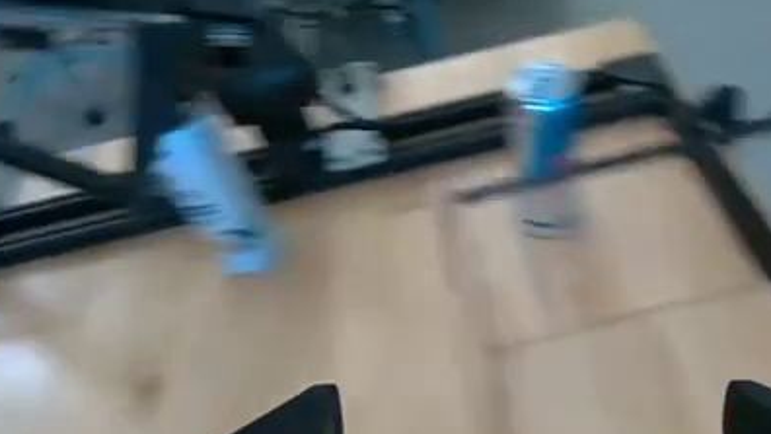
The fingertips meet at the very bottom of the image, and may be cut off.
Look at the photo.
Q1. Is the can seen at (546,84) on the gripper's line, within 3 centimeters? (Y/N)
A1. N

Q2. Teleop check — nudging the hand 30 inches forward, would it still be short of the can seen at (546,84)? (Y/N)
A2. N

